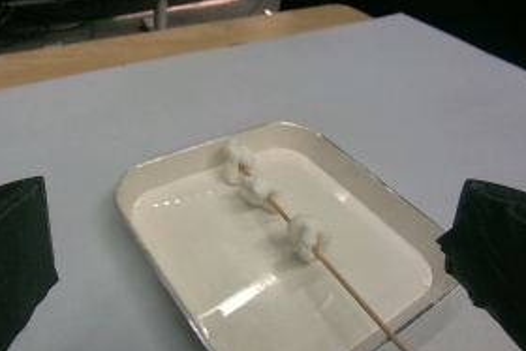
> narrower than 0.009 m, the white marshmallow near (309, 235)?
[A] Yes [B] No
[B]
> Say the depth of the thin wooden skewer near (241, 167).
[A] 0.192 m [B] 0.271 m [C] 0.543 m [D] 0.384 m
[B]
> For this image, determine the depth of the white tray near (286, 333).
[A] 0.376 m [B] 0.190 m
[B]
